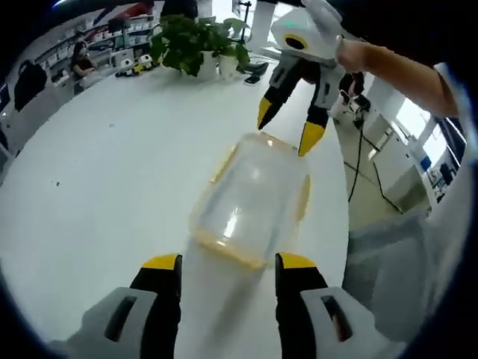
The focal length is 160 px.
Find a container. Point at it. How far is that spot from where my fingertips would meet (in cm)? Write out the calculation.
Where the fingertips would meet: at (233, 242), depth ≈ 12.4 cm
Container: at (246, 217), depth ≈ 23.0 cm
Ahead = object depth − fingertip depth = 23.0 − 12.4 = 10.6 cm
Right of the fingertips ≈ 1.8 cm
Down from the fingertips ≈ 0.3 cm
Distance = √(ahead² + right² + down²) = √(10.6² + 1.8² + 0.3²) = 10.8 cm
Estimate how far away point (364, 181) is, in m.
1.672
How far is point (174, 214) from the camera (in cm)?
21.1
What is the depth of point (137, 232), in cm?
18.1
